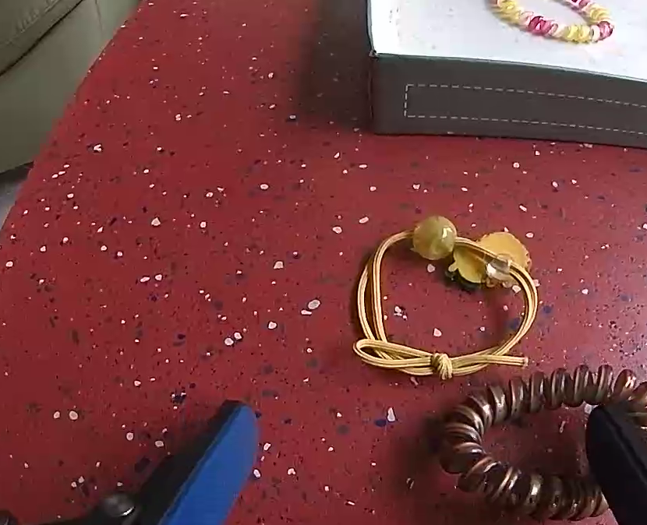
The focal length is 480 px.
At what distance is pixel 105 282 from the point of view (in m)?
0.16

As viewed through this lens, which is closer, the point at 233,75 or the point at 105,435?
the point at 105,435

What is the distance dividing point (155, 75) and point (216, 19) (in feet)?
0.19

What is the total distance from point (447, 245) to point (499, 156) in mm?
55

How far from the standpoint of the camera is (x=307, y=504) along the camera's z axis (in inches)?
4.44

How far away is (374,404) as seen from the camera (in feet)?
0.41

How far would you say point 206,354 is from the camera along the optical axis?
0.14m

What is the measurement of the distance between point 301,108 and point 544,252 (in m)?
0.12

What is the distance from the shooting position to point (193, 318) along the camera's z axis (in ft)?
0.48

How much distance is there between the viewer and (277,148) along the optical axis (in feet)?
0.60

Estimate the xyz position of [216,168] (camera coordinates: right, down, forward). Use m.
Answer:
(-0.042, -0.036, 0.182)

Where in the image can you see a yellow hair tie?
(446,302)

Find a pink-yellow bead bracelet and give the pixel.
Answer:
(553, 8)

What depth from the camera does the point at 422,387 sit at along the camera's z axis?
126 mm

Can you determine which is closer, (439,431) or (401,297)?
(439,431)

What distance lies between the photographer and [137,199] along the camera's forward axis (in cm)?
18.0

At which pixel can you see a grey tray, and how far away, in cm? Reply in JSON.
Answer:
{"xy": [617, 111], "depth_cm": 15.2}

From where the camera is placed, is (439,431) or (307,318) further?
(307,318)

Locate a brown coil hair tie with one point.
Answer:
[551, 450]

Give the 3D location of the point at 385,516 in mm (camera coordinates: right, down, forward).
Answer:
(13, 64, 108)

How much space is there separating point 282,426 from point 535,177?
122 millimetres
